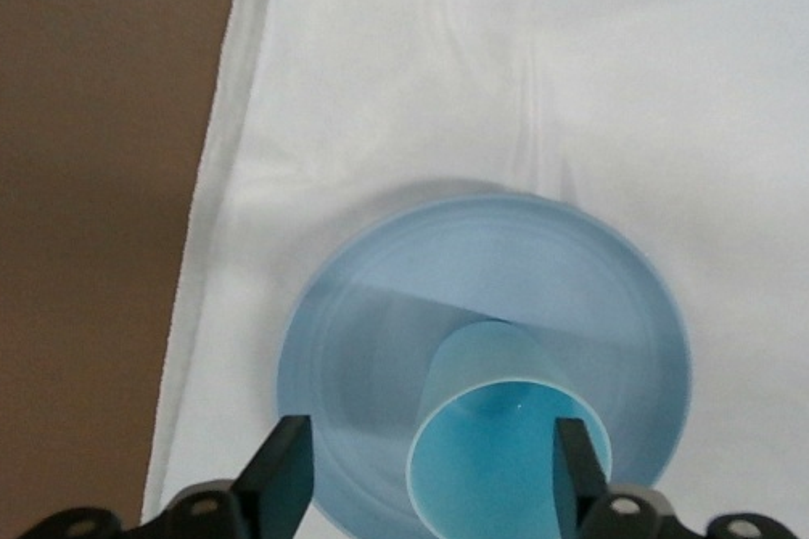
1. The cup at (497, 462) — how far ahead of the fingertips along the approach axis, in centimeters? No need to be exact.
11
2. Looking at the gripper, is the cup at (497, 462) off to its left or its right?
right
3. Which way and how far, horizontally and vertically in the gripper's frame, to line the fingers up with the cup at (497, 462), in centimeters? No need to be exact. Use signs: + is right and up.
(2, -5)
